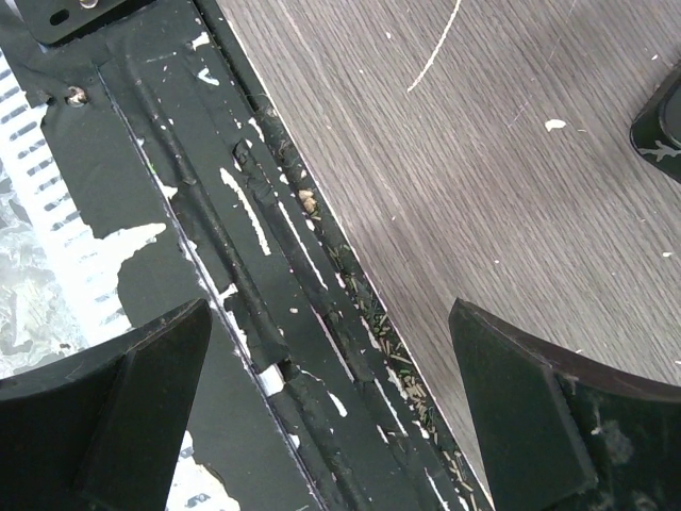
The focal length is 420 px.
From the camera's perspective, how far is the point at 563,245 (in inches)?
7.73

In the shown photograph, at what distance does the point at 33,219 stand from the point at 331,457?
19.2 centimetres

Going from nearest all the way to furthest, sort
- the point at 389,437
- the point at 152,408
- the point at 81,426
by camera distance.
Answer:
1. the point at 81,426
2. the point at 152,408
3. the point at 389,437

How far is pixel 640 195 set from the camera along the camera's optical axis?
0.195 m

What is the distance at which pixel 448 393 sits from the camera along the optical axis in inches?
7.70

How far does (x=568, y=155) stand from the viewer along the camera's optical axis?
0.652 feet

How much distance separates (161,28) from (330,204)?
13.1 cm

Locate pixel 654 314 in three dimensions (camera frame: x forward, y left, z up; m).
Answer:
(0.191, -0.148, -0.025)

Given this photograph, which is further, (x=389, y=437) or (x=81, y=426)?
(x=389, y=437)

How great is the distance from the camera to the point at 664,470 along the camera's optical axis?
0.058 meters

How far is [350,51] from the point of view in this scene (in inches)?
8.30

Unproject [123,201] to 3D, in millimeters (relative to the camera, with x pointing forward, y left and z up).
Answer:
(210, 107, 30)

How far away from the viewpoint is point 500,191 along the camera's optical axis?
200 mm

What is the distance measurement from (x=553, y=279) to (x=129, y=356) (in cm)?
18.1

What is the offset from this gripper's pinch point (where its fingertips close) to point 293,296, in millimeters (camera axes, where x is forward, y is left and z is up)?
(54, 18, 0)

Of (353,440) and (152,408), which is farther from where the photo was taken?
(353,440)

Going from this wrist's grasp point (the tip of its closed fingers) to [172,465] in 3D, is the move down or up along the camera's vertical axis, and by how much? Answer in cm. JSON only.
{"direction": "down", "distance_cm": 4.1}

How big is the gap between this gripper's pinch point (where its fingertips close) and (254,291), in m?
0.067

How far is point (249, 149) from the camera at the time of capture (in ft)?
0.692

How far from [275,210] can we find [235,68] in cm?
7.9

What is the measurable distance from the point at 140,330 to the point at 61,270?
0.132m

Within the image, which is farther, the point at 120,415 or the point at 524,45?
the point at 524,45

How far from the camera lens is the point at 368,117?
0.208 meters

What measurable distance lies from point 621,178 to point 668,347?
0.081 metres

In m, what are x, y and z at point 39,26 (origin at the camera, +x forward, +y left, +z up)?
(0.215, 0.153, 0.122)

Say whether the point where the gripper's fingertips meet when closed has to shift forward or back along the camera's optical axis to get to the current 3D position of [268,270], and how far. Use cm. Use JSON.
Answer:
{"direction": "forward", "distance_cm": 5.6}

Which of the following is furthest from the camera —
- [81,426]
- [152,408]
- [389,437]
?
[389,437]
